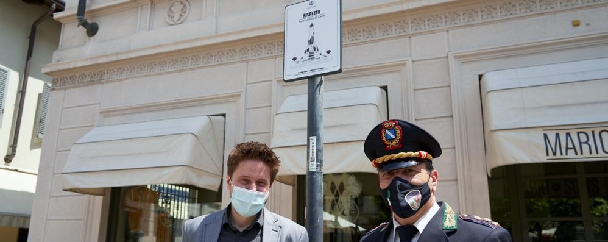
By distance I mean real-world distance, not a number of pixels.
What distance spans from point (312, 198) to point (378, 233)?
568 millimetres

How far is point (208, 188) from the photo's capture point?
23.2 ft

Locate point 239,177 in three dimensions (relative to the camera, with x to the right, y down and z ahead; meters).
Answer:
(-0.42, 0.37, 3.06)

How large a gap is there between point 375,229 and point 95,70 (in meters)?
7.74

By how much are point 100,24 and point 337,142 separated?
587cm

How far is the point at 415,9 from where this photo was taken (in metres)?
6.77

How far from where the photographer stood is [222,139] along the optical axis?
25.0 ft

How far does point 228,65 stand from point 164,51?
126 centimetres

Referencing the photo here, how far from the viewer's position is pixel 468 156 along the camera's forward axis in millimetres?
6086

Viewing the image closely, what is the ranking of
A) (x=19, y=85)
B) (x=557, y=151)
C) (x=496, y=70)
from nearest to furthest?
(x=557, y=151)
(x=496, y=70)
(x=19, y=85)

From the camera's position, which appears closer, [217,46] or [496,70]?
[496,70]

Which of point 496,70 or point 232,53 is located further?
point 232,53

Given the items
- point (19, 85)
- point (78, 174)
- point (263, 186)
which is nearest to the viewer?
point (263, 186)

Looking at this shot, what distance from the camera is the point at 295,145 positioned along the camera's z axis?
6316 millimetres

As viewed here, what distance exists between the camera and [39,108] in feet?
39.9

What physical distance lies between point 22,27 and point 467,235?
1287 cm

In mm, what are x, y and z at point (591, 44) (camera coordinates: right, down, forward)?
(3597, -961, 5867)

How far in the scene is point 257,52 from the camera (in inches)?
303

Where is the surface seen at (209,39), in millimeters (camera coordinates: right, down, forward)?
(-1584, -1364, 7887)

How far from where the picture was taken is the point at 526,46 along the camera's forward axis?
6117 millimetres

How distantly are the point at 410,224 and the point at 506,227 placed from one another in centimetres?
475

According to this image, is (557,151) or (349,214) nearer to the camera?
(557,151)

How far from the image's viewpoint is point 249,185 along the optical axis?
304 centimetres
